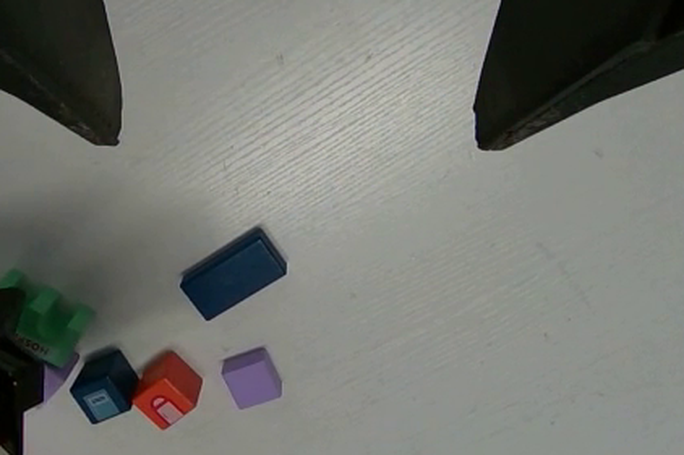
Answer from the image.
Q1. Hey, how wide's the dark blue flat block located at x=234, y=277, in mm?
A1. 32

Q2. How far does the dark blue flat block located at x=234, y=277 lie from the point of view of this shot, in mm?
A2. 383

